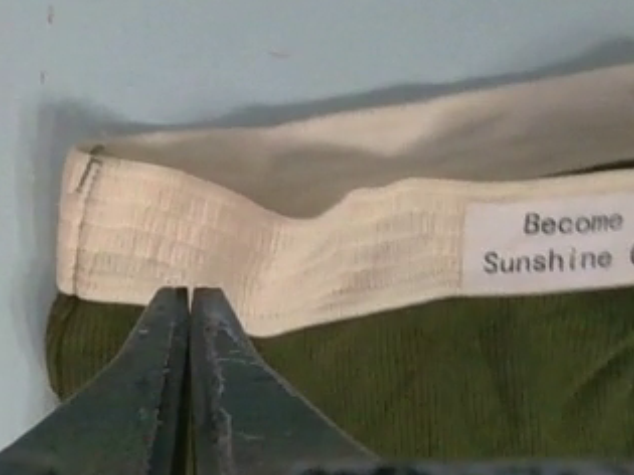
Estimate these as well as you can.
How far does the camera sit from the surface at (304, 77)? Around 21.9 centimeters
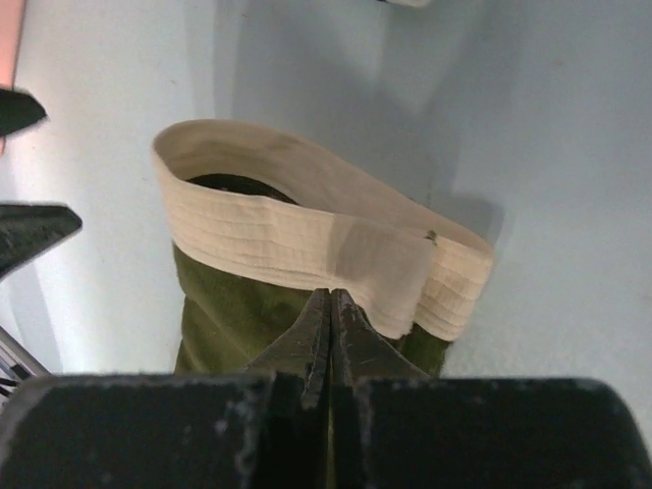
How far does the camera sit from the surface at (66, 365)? Around 45.4 centimeters
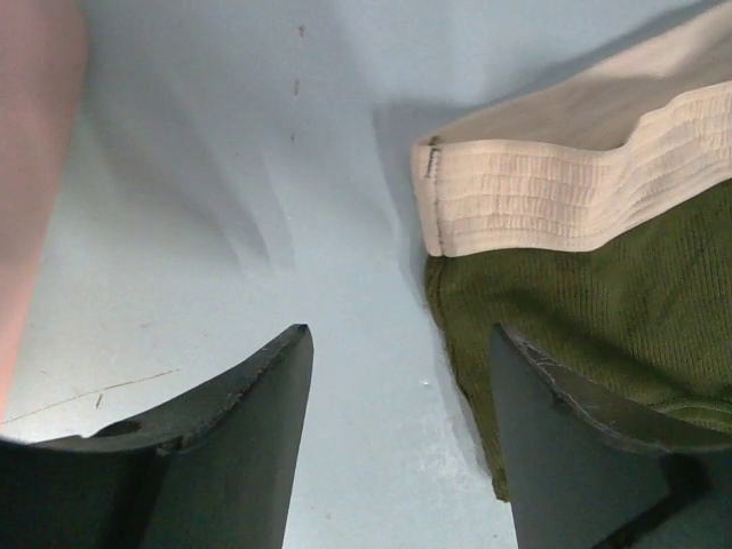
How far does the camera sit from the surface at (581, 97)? Around 15.0 centimeters
